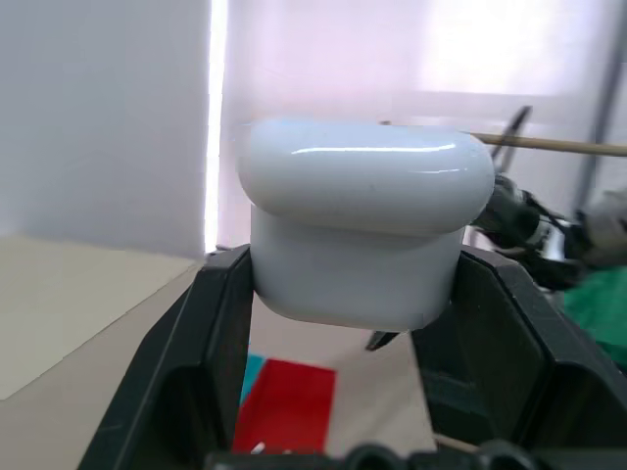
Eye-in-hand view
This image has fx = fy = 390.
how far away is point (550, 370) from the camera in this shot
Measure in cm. It's roughly 6.0cm from the lens.
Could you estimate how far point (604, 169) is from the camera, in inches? Around 38.2in.
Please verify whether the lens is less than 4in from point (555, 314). Yes.
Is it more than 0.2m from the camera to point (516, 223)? Yes.
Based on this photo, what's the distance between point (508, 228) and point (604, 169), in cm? Straight line: 83.7cm.
